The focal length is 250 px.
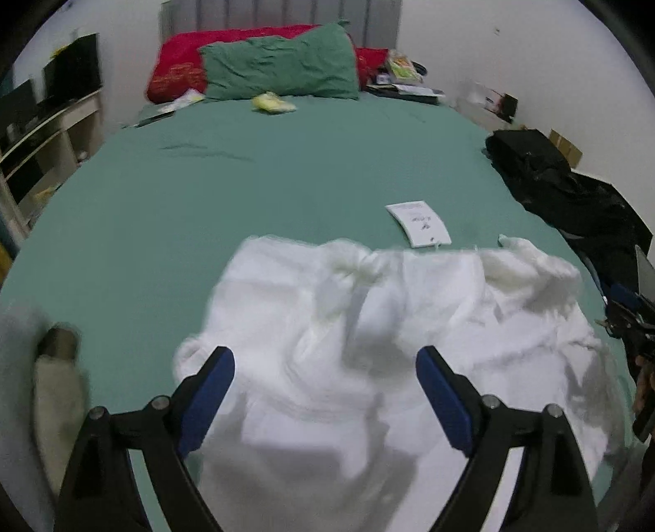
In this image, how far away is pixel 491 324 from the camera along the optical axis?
0.212m

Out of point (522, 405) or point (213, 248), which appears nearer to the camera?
point (522, 405)

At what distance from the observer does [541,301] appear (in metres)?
0.236

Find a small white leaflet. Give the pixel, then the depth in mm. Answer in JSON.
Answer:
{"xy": [417, 223], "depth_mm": 308}

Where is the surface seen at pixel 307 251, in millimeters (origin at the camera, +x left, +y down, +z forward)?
(21, -15, 264)

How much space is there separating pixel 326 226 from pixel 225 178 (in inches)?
8.05

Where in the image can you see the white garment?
(367, 349)

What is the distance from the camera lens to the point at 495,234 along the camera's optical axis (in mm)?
342

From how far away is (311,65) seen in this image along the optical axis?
0.754 metres

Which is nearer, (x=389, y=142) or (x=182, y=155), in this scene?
(x=182, y=155)

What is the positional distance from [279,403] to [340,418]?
1.84 inches

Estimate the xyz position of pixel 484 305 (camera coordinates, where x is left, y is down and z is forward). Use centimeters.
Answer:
(-16.2, 3.9, 22.3)

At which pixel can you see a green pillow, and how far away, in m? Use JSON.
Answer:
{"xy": [281, 66], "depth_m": 0.760}

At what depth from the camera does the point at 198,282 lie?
0.244m

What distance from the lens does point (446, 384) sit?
0.079 meters

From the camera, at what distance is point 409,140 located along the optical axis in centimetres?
56.3

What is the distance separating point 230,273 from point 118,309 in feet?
0.482

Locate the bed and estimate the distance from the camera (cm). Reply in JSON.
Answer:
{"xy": [284, 172], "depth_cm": 39.8}

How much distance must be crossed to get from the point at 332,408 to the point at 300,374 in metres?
0.036

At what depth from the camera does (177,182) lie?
37.2 cm
